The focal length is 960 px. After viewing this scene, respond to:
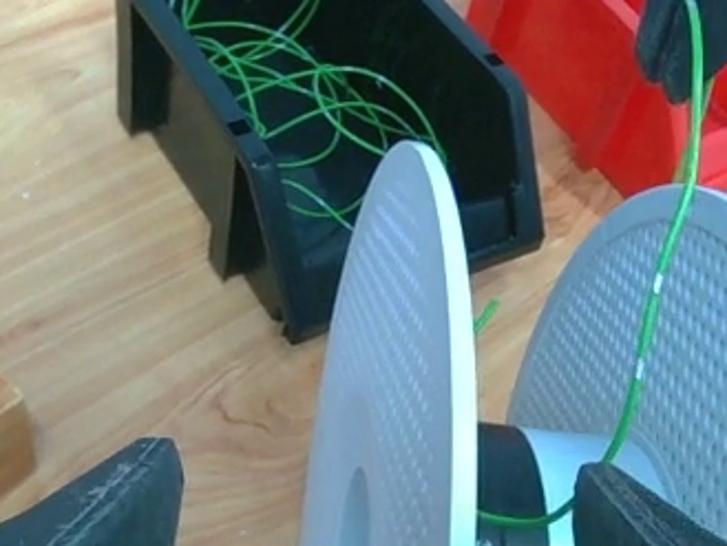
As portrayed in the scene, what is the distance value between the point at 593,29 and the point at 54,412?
0.952 ft

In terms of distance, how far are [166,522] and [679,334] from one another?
0.107 metres

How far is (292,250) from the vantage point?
33.5cm

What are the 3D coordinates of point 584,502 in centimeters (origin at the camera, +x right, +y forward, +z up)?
(3.2, 13.5, -3.3)

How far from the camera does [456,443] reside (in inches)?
5.10

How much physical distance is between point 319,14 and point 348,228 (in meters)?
0.123

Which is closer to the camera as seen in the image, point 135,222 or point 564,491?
point 564,491

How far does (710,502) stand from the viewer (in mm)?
172

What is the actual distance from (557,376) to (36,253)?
0.757 feet

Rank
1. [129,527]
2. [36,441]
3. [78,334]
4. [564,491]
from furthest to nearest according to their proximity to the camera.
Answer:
[78,334] > [36,441] > [564,491] > [129,527]

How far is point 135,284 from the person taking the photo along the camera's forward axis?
1.249ft

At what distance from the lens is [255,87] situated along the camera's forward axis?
46.2 centimetres

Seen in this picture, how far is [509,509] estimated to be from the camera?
0.189 metres

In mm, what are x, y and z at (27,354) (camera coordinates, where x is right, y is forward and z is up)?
(-123, 350, -30)

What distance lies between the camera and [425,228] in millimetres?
161

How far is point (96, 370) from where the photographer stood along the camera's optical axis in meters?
0.352

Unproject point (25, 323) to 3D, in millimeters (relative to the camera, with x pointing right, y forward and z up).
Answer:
(-127, 359, -20)

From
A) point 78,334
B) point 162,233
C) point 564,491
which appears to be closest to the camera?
point 564,491

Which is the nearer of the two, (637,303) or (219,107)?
(637,303)

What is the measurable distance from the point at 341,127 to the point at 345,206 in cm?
4.2

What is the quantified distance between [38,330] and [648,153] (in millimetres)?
277

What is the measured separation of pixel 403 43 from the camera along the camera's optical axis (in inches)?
16.74

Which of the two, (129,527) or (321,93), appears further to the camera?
(321,93)
